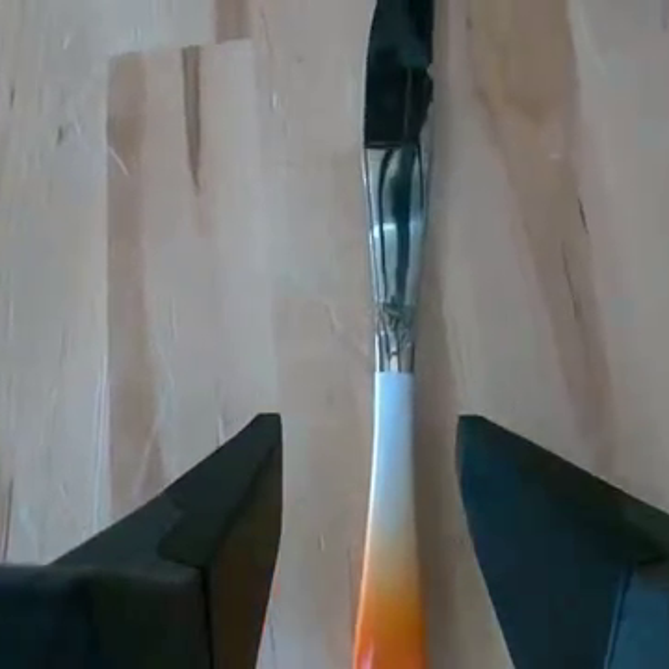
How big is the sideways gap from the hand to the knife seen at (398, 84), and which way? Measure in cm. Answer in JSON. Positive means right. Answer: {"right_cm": 1.1}
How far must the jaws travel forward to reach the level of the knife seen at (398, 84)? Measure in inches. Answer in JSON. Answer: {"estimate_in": 2.9}
